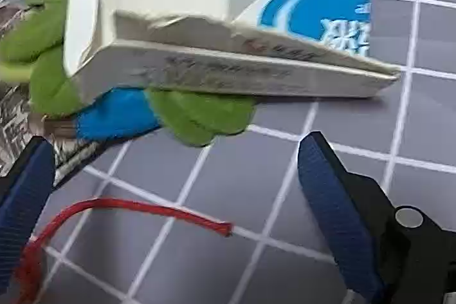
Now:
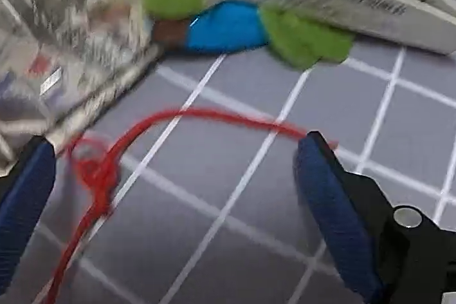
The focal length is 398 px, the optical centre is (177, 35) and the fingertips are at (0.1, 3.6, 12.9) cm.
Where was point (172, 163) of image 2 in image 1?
[87, 252]
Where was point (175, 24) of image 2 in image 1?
[65, 120]
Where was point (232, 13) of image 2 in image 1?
[121, 100]
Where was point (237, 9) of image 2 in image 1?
[125, 95]
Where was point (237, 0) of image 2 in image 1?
[122, 87]
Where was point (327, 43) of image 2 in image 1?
[218, 117]
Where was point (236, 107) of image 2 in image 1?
[139, 194]
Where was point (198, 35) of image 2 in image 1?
[90, 127]
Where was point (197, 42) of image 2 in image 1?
[91, 133]
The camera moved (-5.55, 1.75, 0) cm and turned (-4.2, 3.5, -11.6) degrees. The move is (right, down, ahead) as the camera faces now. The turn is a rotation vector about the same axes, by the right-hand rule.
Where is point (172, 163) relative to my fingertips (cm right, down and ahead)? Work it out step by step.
Same point in image 1: (87, 252)
Lens distortion: too large to triangulate
Depth by eye ≈ 13.3 cm
Right of the camera = (x - centre x) × depth / focal length = (172 - 177) × 13.3 / 398 = -0.2 cm
Down from the camera = (y - centre y) × depth / focal length = (163 - 35) × 13.3 / 398 = 4.3 cm
Offset = (right, down, depth) - fingertips = (-0.2, 4.3, 13.3) - (0.1, 3.6, 12.9) = (-0.3, 0.7, 0.4) cm
Between the fingers? yes
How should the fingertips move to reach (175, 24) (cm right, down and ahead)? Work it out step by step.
Same point in image 1: (65, 120)
Lens distortion: small
With the camera's turn undone = (65, 120) rotated by (4.2, -3.5, 11.6) degrees = (28, 65)
Shift in x = 28 - 175 = -147 px
Pixels from centre = 28 - 177 = -149 px
Depth = (focal length × move right - pixels from centre × move ahead) / shift = (398 × (-5.55) - (-149) × 0) / (-147) = (-2208.9 - 0) / (-147) = -2208.9 / (-147) = 15.0 cm
Right of the camera = (x - centre x) × depth / focal length = (175 - 177) × 15.0 / 398 = -0.1 cm
Down from the camera = (y - centre y) × depth / focal length = (24 - 35) × 15.0 / 398 = -0.4 cm
Offset = (right, down, depth) - fingertips = (-0.1, -0.4, 15.0) - (0.1, 3.6, 12.9) = (-0.2, -4.0, 2.1) cm
Between the fingers? no
